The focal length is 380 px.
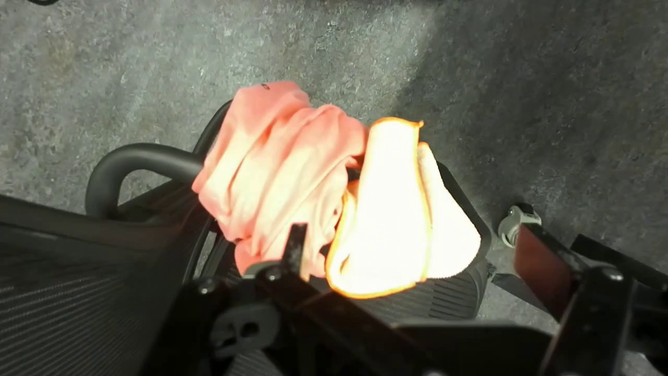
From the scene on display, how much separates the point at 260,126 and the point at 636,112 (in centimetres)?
102.6

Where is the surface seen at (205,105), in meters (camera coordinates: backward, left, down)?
(-0.977, 0.331, -0.211)

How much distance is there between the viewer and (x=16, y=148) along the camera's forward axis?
1.063 metres

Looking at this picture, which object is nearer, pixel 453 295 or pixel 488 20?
pixel 453 295

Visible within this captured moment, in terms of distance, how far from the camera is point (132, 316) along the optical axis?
447mm

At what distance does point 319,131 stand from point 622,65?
0.952 m

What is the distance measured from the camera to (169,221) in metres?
0.408

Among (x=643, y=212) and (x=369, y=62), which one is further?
(x=643, y=212)

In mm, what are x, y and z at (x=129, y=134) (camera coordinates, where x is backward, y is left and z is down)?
(-1018, 548, -143)

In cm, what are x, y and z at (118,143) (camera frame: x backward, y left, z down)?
(-103.0, 58.4, -12.0)

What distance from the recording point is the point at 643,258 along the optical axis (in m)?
1.026

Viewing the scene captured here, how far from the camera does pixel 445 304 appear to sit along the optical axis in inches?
23.94

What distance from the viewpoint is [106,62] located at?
3.198 feet

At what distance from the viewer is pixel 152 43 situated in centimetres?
95.2

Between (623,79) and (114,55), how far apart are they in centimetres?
126.1

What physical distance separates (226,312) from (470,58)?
96.3 cm

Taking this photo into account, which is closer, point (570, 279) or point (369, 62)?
point (570, 279)

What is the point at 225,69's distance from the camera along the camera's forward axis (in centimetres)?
95.2

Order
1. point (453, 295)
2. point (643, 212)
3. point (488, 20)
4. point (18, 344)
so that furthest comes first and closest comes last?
1. point (643, 212)
2. point (488, 20)
3. point (453, 295)
4. point (18, 344)

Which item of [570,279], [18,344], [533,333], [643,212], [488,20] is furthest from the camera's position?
[643,212]

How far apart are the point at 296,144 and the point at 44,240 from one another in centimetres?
19.3

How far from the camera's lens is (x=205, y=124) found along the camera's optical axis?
990 mm

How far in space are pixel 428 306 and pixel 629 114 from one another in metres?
0.765
